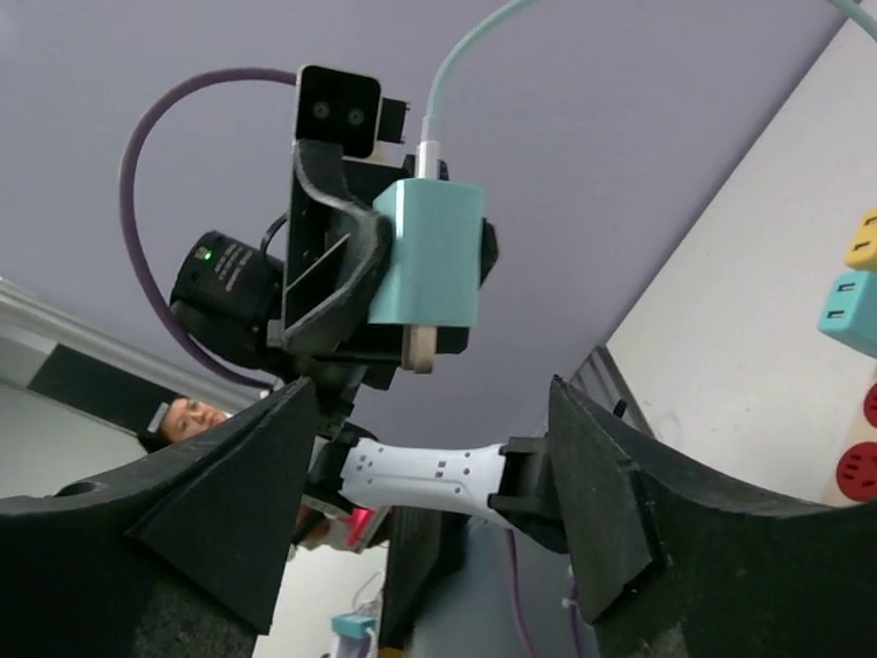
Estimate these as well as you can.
What is the Euclidean distance from the gripper fingertips to the power strip at pixel (854, 479)? Round it. Reply in plain English.
Answer:
Approximately 30 centimetres.
